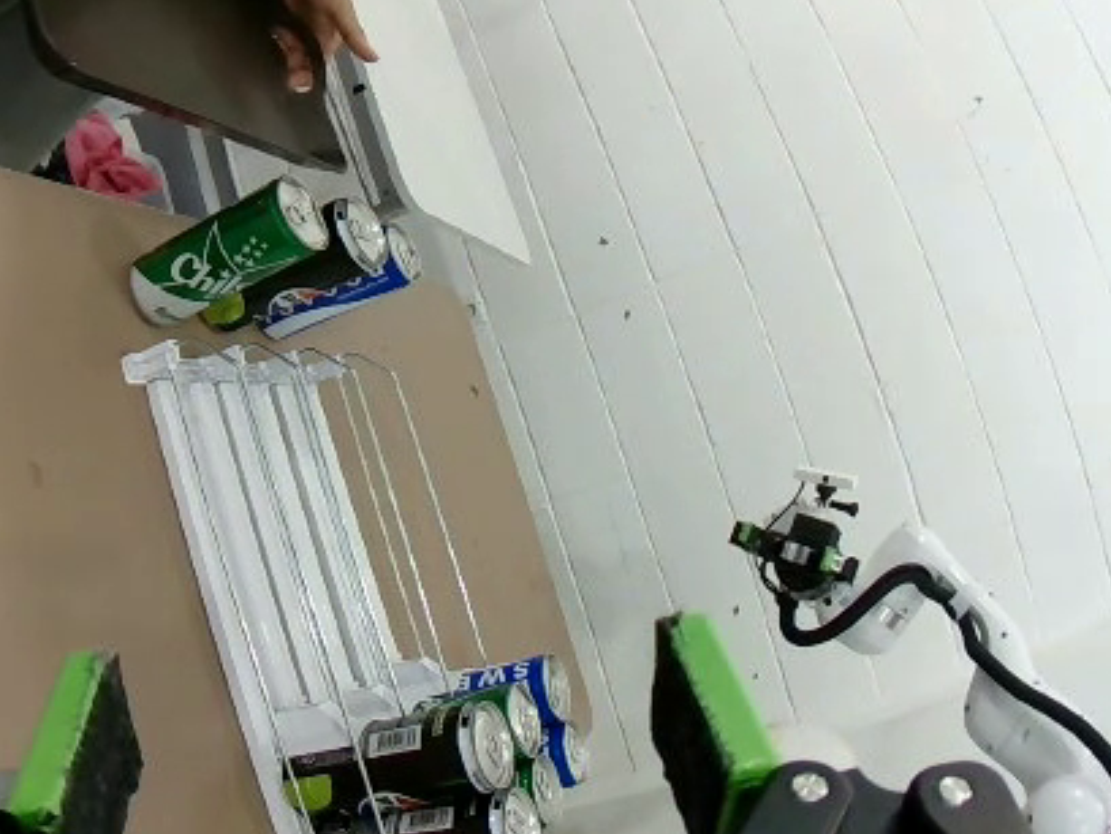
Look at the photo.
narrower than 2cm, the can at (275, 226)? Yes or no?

No.

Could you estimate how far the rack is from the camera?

It's roughly 71.5cm from the lens.

